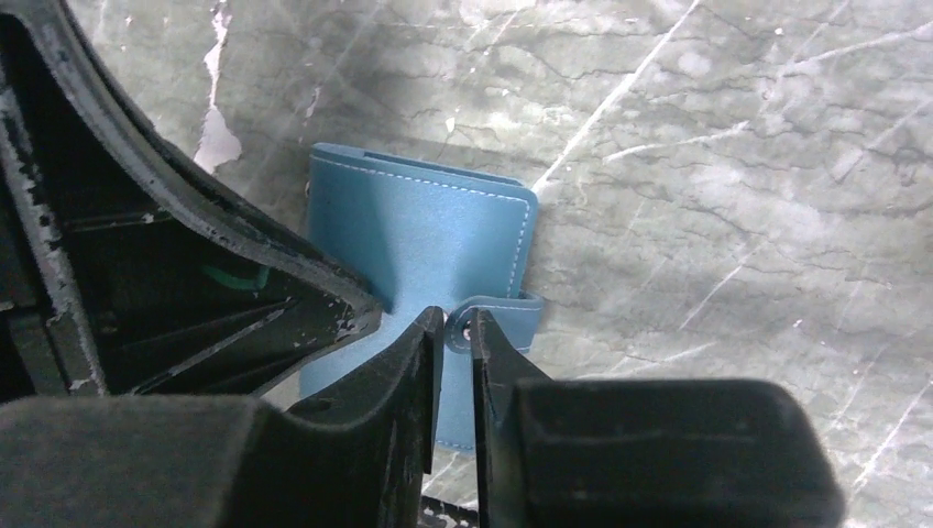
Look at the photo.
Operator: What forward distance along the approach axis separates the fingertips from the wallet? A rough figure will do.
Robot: 3 centimetres
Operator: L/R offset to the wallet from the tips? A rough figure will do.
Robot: Left 1 centimetre
